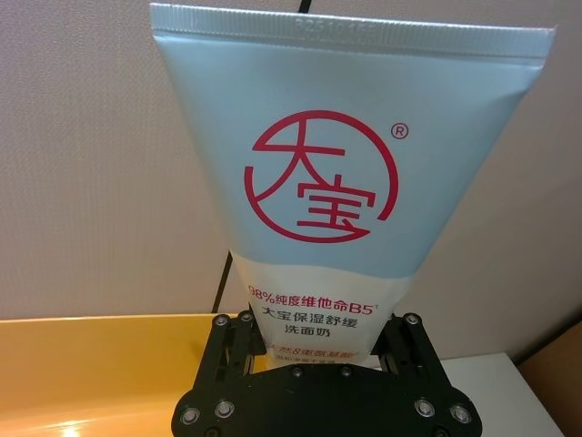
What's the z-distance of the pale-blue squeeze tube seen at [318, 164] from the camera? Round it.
~3 inches

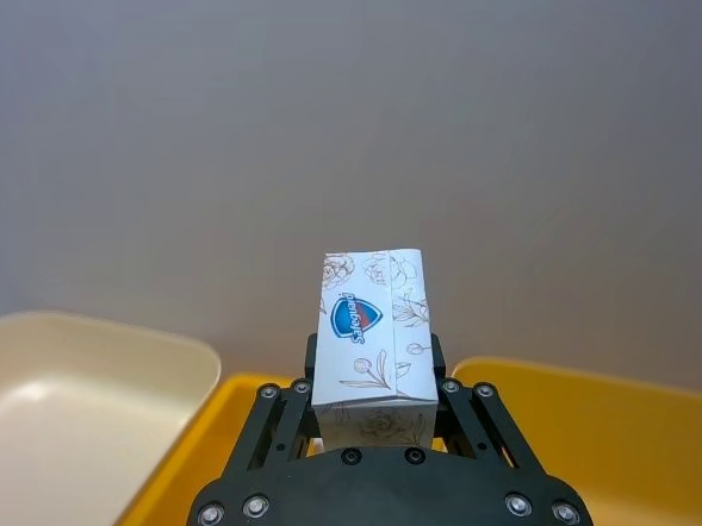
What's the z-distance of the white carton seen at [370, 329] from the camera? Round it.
~6 inches

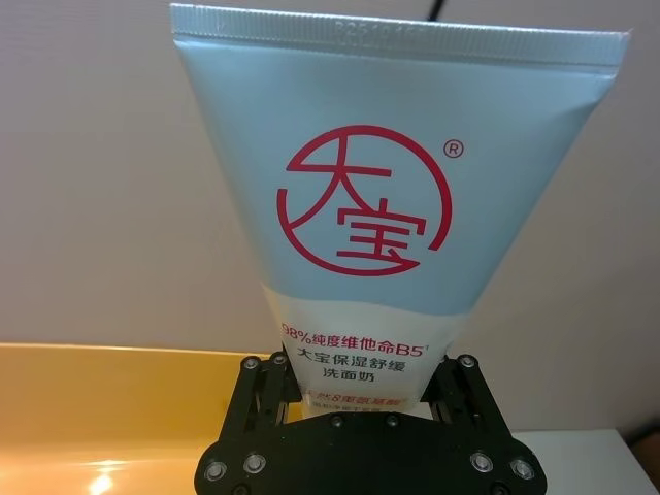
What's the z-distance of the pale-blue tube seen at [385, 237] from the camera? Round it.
~4 inches

